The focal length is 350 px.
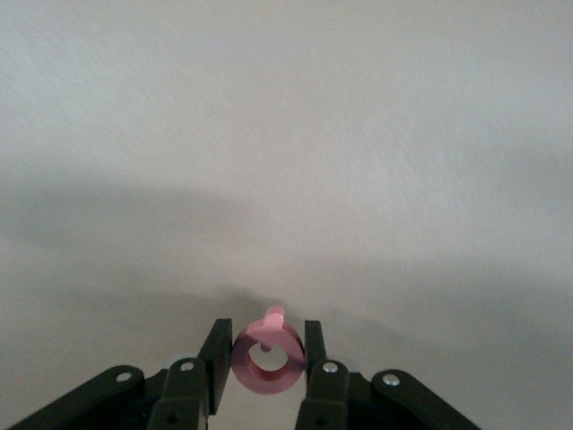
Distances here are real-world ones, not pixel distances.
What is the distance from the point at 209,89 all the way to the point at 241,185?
0.055 meters

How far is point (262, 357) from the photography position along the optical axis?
0.202 meters

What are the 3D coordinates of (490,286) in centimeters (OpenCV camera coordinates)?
(11.9, 4.0, 20.5)

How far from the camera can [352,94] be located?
0.190 m

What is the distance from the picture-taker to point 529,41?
0.629ft

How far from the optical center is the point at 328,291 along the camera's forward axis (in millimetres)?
201

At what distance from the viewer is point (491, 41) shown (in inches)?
7.51

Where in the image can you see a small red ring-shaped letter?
[269, 383]

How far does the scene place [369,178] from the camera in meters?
0.195

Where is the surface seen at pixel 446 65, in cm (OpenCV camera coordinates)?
(8.7, -8.5, 19.1)

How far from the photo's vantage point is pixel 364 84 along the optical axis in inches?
7.49

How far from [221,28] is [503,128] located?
0.166 metres

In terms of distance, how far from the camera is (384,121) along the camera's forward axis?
0.193 m

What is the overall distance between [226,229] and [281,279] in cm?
4.2

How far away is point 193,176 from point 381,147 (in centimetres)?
10.6
